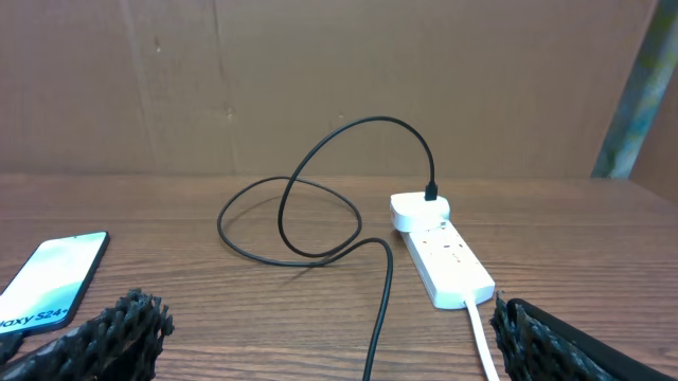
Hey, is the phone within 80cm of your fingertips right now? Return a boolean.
true

